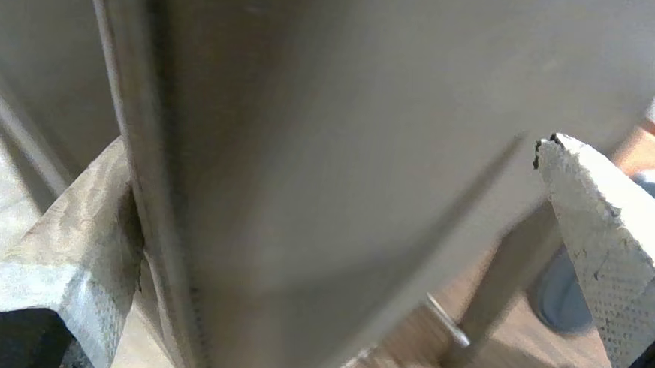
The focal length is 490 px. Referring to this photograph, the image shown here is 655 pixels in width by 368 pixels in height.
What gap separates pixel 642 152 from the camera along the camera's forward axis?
788mm

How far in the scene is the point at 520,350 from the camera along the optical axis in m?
0.798

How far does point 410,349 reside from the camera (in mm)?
774

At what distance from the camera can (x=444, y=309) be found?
2.719ft

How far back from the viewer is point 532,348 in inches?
31.62

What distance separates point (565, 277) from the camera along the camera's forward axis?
0.790 meters

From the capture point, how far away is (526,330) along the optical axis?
0.820m

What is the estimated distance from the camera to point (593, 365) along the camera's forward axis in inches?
31.40

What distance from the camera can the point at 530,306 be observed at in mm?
832
